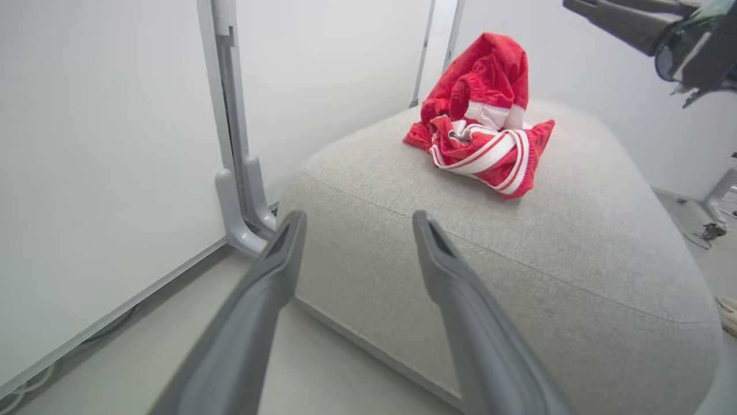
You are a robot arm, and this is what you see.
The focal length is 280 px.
**Question:** Work out how far the clothing at column 484, row 139 is from the camera's viewpoint. Round it.
**Answer:** 12 inches

**Question:** Length of the straight line joining the clothing at column 484, row 139 and the grey post at column 230, row 144? Round it.
**Answer:** 19 inches

**Question:** The seat at column 518, row 247 vs the grey post at column 230, row 144: is the first one nearer the camera? Answer yes or no.
**Answer:** yes

**Question:** Pick the farther one: the spot at pixel column 366, row 106 or the spot at pixel column 265, row 167.
**Answer:** the spot at pixel column 366, row 106

**Question:** The spot at pixel column 142, row 281 and the spot at pixel column 372, row 71: how much farther off is the second one? Round it.
**Answer:** 19 inches

**Question:** Could you estimate how far the spot at pixel column 455, row 38 is from the camera? Round it.
**Answer:** 50 inches

**Question:** Is distance camera to the spot at pixel column 236, row 49 smaller than 34 inches? Answer yes or no.
**Answer:** yes

**Question:** Estimate how far from the lens the spot at pixel column 395, row 29 is. Round it.
**Answer:** 40 inches

